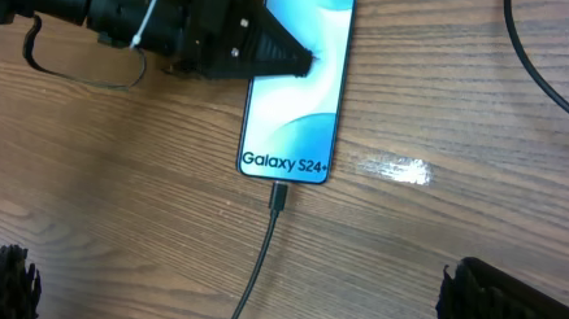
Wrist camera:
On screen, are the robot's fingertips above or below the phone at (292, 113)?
Below.
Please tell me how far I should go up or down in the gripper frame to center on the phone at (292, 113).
55 mm down.
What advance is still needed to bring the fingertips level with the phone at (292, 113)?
Approximately 224 mm.
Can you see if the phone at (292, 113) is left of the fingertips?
No.
